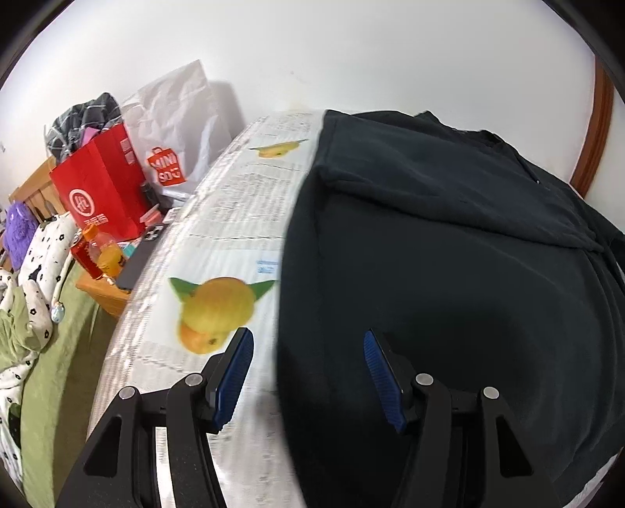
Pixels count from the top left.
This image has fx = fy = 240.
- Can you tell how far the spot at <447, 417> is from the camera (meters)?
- 0.053 m.
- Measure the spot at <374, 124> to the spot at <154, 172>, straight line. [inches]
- Looks like 18.6 in.
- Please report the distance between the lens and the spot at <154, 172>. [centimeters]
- 43.2 cm.
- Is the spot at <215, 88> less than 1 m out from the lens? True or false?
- True
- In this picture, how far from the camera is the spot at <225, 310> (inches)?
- About 6.3 in from the camera.
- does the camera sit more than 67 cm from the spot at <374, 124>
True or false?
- False
